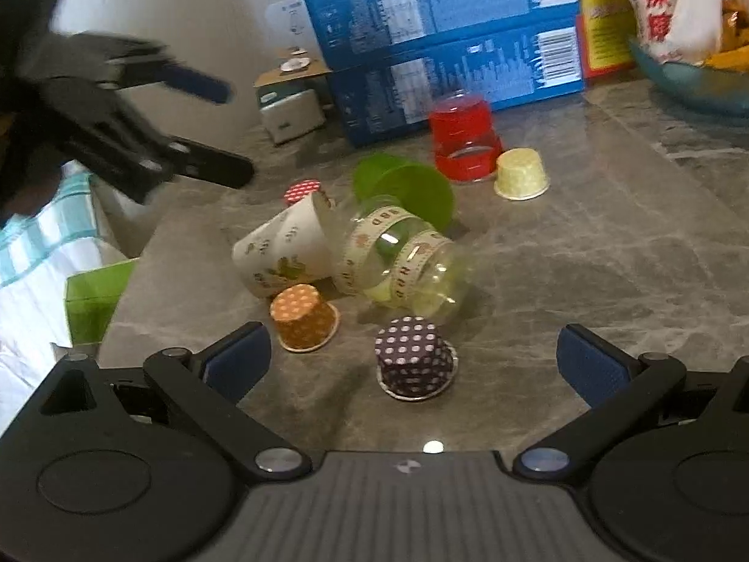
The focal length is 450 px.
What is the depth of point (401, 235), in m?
0.279
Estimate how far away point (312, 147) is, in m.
0.600
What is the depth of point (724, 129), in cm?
38.3
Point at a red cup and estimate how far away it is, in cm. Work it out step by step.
Location: (464, 142)
Edge pixels: (460, 93), (472, 180)
Apparent size = √((472 − 460)² + (180 − 93)²) = 88 px
Physical size ≈ 8.2 cm
Distance from the camera = focal length × physical size ÷ apparent size = 450 × 8.2 ÷ 88 = 41.9 cm
